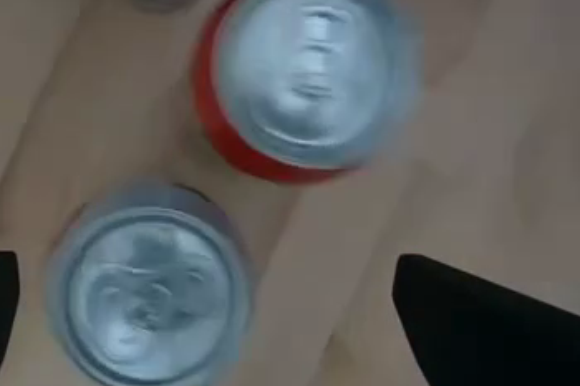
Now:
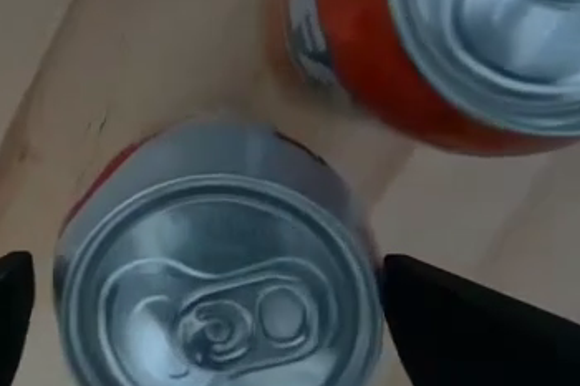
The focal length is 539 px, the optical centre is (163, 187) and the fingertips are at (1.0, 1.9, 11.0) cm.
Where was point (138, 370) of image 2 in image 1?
[107, 341]
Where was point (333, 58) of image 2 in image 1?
[204, 139]
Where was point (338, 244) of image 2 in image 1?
[218, 249]
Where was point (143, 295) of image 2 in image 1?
[106, 289]
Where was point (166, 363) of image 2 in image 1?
[125, 334]
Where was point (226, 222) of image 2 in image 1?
[151, 238]
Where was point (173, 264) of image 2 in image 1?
[123, 267]
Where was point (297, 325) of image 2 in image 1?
[201, 301]
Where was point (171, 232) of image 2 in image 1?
[121, 246]
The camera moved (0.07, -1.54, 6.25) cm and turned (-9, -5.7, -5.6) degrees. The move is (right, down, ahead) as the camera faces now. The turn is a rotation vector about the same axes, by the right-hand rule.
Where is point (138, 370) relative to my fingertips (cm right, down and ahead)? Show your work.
Same point in image 1: (107, 341)
Lens distortion: small
With the camera's turn undone = (107, 341) rotated by (9, 5.7, 5.6) degrees = (152, 249)
Shift in y = 249 - 370 = -121 px
Pixels from centre = 249 - 187 = 62 px
Depth = (focal length × move down - pixels from centre × move ahead) / shift = (539 × (-1.54) - 62 × 6.25) / (-121) = (-830.06 - 387.5) / (-121) = -1217.56 / (-121) = 10.1 cm
Right of the camera = (x - centre x) × depth / focal length = (138 - 163) × 10.1 / 539 = -0.5 cm
Down from the camera = (y - centre y) × depth / focal length = (370 - 187) × 10.1 / 539 = 3.4 cm
From the fingertips = (right, down, depth) - fingertips = (-0.5, 3.4, 10.1) - (1.0, 1.9, 11.0) = (-1.5, 1.5, -0.9) cm
If I closed now, would that point be between the fingertips? maybe
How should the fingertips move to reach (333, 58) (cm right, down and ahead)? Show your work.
Same point in image 1: (204, 139)
Lens distortion: small
With the camera's turn undone = (204, 139) rotated by (9, 5.7, 5.6) degrees = (269, 58)
Shift in x = 269 - 333 = -64 px
Pixels from centre = 269 - 163 = 106 px
Depth = (focal length × move right - pixels from centre × move ahead) / shift = (539 × 0.07 - 106 × 6.25) / (-64) = (37.73 - 662.5) / (-64) = -624.77 / (-64) = 9.8 cm
Right of the camera = (x - centre x) × depth / focal length = (333 - 163) × 9.8 / 539 = 3.1 cm
Down from the camera = (y - centre y) × depth / focal length = (58 - 187) × 9.8 / 539 = -2.3 cm
From the fingertips = (right, down, depth) - fingertips = (3.1, -2.3, 9.8) - (1.0, 1.9, 11.0) = (2.1, -4.2, -1.2) cm
If I closed now, would that point be between the fingertips? no
